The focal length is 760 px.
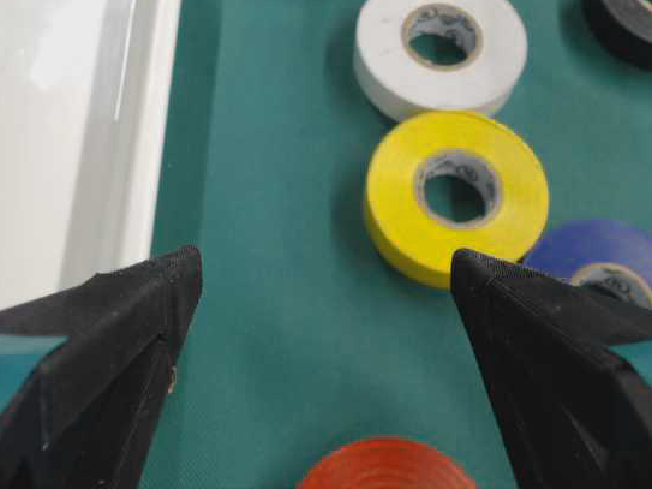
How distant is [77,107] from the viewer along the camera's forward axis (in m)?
0.328

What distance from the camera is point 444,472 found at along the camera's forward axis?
26.6 cm

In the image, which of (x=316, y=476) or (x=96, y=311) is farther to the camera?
(x=316, y=476)

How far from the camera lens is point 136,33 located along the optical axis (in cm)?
33.7

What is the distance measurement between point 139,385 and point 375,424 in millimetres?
166

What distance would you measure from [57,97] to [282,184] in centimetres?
10.6

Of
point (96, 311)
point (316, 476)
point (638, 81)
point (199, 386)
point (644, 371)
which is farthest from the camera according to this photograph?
point (638, 81)

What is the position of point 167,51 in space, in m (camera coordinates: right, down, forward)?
(-0.062, -0.076, 0.296)

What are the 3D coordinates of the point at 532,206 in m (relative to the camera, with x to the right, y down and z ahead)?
(0.083, -0.015, 0.307)

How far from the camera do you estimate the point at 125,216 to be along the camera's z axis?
270mm

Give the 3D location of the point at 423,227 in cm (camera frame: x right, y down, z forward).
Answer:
(3.8, -0.7, 30.0)

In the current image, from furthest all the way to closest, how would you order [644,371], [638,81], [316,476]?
[638,81]
[316,476]
[644,371]

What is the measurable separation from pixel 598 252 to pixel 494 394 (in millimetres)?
177

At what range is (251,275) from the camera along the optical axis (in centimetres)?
30.7

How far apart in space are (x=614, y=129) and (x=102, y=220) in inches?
9.03

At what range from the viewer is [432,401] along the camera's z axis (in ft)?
0.963

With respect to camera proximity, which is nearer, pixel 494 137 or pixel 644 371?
pixel 644 371

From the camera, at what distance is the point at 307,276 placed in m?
0.308

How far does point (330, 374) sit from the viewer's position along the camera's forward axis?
294 millimetres

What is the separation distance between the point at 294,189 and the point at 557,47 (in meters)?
0.148

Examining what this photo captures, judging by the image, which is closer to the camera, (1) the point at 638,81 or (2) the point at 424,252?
(2) the point at 424,252

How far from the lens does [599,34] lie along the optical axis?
0.364 metres

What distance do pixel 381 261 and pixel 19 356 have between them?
0.737 ft
